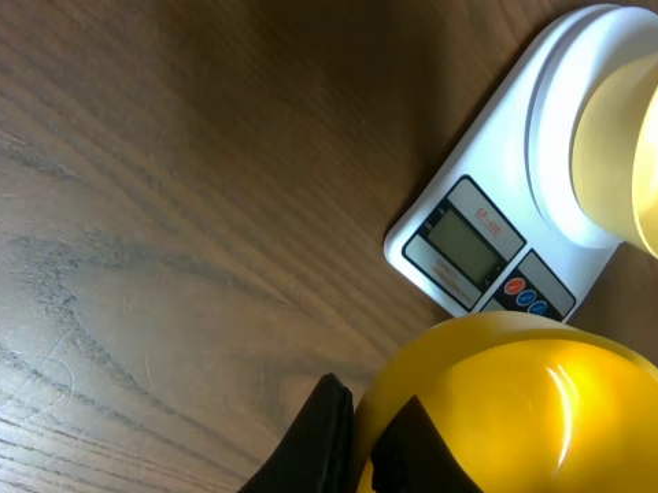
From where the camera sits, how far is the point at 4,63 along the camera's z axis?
16.5 centimetres

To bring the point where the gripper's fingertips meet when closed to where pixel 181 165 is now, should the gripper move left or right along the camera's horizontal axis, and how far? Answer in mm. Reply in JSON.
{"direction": "left", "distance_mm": 70}

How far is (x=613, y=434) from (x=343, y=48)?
18.8 centimetres

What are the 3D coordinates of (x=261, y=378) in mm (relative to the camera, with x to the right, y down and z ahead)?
(-34, 68, 233)

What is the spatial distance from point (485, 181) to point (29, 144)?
0.205 meters

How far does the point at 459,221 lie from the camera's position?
237 millimetres

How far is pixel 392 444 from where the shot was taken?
0.068 meters

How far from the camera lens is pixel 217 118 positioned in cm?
19.6

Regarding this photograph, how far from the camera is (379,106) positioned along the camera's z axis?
0.224 meters

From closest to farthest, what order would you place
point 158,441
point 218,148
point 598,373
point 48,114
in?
1. point 598,373
2. point 48,114
3. point 218,148
4. point 158,441

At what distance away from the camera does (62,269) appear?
0.614ft

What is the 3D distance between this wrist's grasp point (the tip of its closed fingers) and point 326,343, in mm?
150

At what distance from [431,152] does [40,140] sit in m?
0.178

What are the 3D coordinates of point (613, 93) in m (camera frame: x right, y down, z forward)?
(0.145, -0.078, 0.213)

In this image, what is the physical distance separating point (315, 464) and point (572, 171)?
0.761 ft

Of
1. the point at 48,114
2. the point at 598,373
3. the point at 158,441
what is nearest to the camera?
the point at 598,373

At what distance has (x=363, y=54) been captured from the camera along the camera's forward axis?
0.705 ft

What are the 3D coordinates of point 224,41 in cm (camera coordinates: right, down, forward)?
(-4.3, -8.6, 19.0)

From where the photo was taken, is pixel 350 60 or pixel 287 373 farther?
pixel 287 373

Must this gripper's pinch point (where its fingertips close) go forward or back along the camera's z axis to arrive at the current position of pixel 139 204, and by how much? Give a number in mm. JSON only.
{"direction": "forward", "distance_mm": 97}

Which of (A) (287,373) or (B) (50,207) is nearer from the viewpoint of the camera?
(B) (50,207)

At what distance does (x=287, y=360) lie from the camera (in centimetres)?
23.7

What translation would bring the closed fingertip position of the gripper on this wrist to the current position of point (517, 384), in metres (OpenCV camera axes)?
(0.035, -0.002, 0.003)

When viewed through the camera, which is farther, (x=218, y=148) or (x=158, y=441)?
(x=158, y=441)

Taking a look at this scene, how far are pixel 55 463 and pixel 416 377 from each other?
0.639ft

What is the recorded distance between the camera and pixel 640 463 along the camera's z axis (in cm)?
9.9

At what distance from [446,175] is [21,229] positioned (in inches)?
7.36
